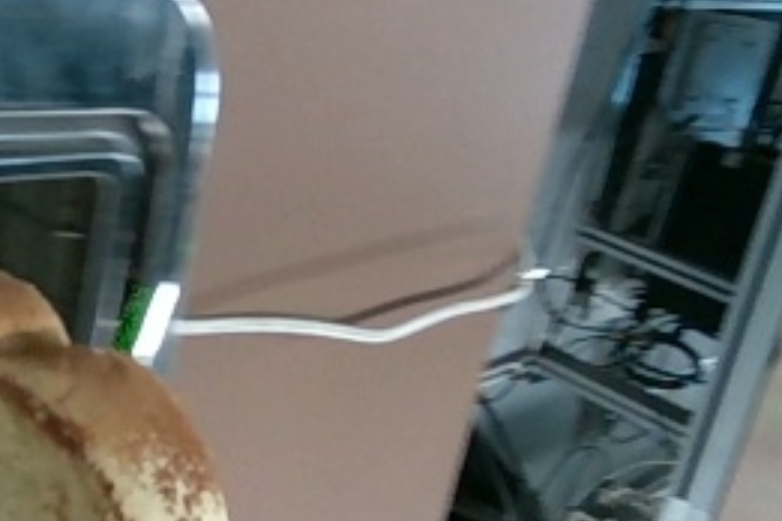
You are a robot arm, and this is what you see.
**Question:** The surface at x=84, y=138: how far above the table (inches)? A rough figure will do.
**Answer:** 7

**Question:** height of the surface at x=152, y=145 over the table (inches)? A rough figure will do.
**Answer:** 7

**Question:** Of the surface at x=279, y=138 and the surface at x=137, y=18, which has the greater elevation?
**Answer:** surface at x=137, y=18

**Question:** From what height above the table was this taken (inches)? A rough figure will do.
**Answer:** 14

